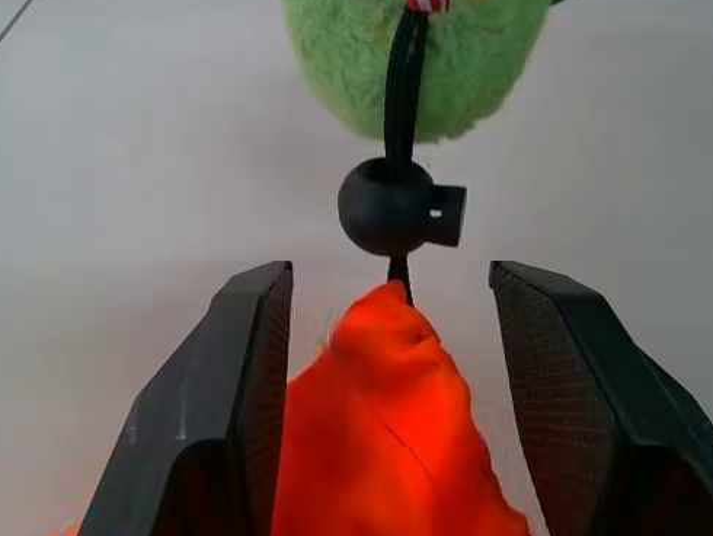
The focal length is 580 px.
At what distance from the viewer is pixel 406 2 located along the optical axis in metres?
0.092

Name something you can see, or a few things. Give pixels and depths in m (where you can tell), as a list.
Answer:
- fuzzy green tag (434, 19): 0.091 m
- black cord stopper (393, 207)

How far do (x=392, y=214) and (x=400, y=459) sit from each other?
1.58 inches

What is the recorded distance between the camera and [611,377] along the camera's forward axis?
0.067 meters

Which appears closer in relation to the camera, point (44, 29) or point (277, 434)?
point (277, 434)

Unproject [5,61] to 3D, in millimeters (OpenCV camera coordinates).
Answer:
(-139, -81, 216)

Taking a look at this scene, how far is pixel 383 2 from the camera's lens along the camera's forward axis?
98 millimetres

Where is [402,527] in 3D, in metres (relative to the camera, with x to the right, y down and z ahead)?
(0.006, 0.035, 0.080)

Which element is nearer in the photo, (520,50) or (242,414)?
(242,414)

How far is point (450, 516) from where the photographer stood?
7.9 centimetres

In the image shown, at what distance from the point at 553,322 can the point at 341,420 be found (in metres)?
0.038

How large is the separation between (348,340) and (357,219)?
21 millimetres

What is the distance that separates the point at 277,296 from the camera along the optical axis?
106 millimetres

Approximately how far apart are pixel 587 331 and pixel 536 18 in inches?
2.14

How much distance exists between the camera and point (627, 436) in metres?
0.062

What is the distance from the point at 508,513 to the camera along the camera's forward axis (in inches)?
3.15

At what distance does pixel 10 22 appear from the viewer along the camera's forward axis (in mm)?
230

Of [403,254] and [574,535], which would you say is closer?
[574,535]
